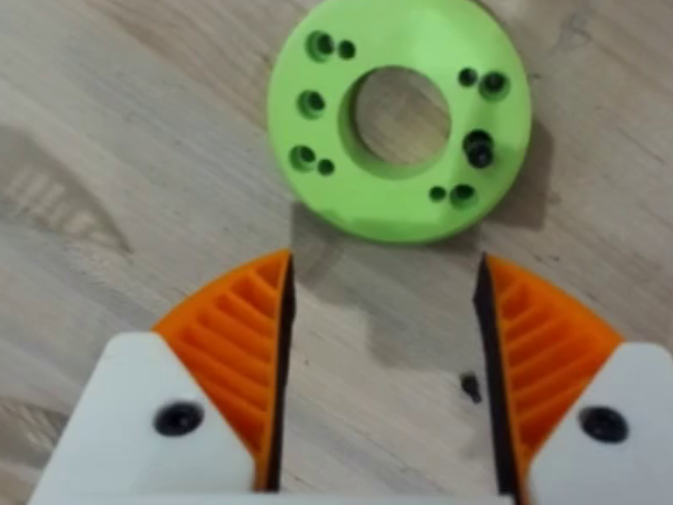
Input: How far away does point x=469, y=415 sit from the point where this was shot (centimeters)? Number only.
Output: 28.0
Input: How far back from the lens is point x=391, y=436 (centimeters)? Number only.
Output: 29.2
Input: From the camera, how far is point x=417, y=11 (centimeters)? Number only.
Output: 20.2
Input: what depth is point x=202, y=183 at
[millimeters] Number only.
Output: 263
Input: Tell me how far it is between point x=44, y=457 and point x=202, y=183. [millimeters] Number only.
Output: 185
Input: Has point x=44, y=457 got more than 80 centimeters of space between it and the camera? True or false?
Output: False.
